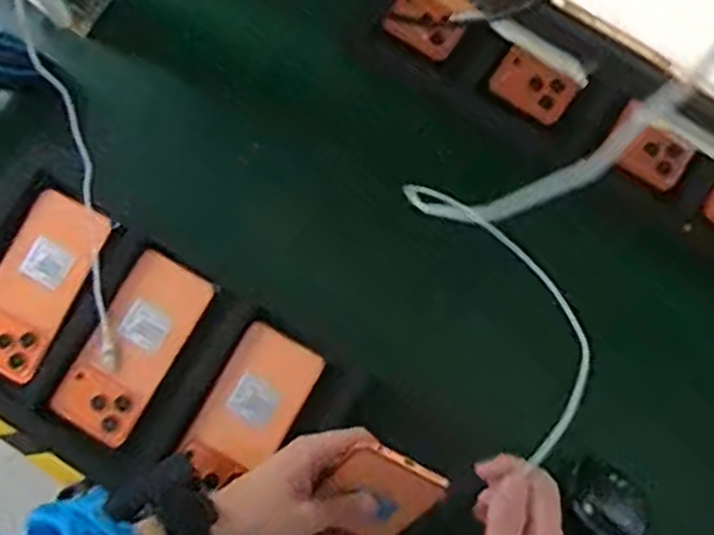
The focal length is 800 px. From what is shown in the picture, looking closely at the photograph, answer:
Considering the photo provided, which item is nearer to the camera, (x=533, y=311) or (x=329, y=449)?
(x=329, y=449)

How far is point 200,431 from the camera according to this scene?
69.4 cm

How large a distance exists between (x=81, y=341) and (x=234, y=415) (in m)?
0.152

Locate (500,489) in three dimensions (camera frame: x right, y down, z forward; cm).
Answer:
(9.4, 14.6, 52.9)

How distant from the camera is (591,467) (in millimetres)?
691

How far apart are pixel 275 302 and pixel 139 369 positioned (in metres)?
0.132

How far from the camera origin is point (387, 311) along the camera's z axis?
0.702m

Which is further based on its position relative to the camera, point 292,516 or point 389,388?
point 389,388

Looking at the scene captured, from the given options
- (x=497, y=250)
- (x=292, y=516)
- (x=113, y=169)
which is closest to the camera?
(x=292, y=516)

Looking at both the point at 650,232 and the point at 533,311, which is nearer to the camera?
the point at 533,311

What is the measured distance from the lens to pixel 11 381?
71.1 cm

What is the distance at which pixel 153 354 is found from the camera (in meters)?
0.714

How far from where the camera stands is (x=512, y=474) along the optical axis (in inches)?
20.84

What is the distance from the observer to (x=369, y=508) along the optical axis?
0.600 metres

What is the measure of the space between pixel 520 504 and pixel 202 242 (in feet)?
1.193

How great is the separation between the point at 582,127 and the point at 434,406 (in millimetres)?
303

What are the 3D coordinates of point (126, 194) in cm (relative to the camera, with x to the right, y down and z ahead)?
(-21.0, -6.6, 73.5)

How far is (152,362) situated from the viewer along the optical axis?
71.3 cm

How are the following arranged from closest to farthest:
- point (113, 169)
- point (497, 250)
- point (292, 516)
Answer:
point (292, 516) < point (497, 250) < point (113, 169)

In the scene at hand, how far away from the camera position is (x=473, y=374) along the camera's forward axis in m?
0.691

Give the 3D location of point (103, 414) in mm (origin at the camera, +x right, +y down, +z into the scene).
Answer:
(-221, 128, 704)

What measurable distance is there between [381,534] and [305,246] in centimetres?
25.4
